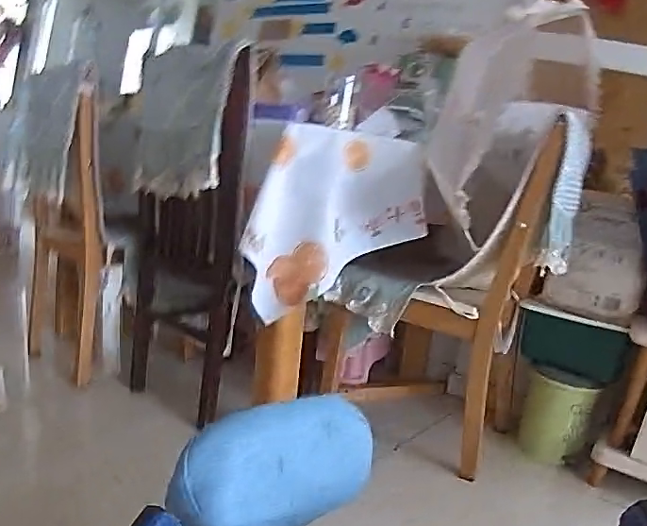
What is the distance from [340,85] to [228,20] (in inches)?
59.94

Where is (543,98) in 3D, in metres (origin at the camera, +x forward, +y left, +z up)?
(1.643, -0.652, 0.522)

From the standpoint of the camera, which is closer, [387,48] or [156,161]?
[156,161]

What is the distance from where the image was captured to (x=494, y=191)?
143.4cm

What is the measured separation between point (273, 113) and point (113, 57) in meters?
3.571

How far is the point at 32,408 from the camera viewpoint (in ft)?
4.630

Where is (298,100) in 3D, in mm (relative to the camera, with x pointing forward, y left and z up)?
(1372, 67, 393)

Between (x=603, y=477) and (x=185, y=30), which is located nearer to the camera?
(x=603, y=477)

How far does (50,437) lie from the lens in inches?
50.72

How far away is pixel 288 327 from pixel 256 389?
0.184 metres

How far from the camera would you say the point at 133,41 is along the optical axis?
14.022 ft

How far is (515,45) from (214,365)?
3.293ft

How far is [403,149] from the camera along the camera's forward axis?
4.280 feet

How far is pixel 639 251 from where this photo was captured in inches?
53.91

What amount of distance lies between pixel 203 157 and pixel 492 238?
0.639 meters

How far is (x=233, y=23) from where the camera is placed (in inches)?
97.97

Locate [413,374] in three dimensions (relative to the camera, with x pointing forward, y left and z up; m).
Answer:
(1.908, -0.301, -0.372)

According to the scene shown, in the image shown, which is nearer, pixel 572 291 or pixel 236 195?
pixel 236 195

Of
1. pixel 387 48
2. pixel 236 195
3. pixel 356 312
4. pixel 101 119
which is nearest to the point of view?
pixel 236 195

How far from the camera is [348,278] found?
1.407 metres

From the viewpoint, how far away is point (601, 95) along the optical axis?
1.540 m

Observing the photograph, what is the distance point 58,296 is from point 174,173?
937 mm

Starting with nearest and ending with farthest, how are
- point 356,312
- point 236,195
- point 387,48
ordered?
point 236,195 < point 356,312 < point 387,48
